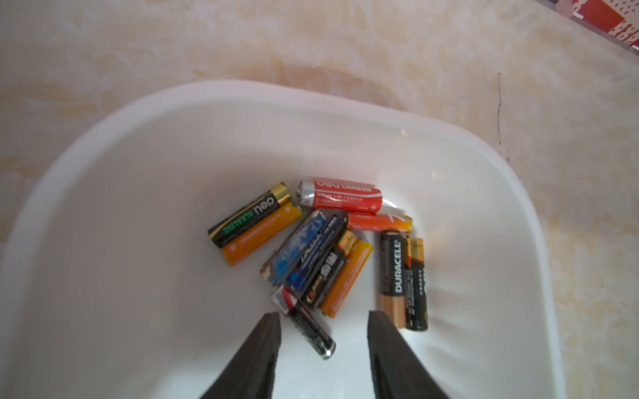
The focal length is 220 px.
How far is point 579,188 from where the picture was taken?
0.220 metres

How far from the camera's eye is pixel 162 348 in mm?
102

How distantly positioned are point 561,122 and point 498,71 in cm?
9.0

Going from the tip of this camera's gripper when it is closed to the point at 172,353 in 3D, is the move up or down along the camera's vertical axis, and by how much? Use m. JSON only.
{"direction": "down", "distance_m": 0.017}

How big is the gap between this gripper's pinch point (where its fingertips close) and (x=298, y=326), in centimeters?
2.8

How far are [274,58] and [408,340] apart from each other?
7.43 inches

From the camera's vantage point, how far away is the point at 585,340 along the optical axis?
0.192 metres

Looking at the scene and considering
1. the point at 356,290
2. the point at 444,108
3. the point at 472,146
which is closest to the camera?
the point at 472,146

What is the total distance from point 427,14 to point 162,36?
0.200 meters

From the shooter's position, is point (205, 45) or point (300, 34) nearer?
point (205, 45)

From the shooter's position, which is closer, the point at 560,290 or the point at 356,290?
the point at 356,290

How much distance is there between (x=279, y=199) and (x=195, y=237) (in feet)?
0.152

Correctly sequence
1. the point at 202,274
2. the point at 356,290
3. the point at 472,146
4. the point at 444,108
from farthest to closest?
the point at 444,108 > the point at 356,290 > the point at 202,274 > the point at 472,146

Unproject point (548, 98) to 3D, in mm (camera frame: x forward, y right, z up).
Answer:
(226, 229, 93)

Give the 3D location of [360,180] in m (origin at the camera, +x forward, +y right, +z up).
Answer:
(0.128, 0.022, 0.009)

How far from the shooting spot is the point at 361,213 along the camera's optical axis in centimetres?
13.5

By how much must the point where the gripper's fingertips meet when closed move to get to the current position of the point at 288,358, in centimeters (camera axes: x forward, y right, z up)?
(2.4, -1.9, -3.1)

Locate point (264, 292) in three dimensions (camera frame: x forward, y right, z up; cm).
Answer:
(12.1, -3.1, -4.8)

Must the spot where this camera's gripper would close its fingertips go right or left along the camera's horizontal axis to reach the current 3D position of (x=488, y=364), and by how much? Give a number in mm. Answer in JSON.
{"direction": "right", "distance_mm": 78}

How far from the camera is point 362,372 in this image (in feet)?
0.428

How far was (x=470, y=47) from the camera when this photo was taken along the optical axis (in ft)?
0.661

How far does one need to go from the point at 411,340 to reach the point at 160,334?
138 mm

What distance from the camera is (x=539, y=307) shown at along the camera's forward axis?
0.091m

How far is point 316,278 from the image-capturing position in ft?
0.401

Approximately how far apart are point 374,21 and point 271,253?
6.97 inches

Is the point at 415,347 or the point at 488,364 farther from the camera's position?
the point at 415,347

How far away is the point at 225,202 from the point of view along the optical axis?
0.121 m
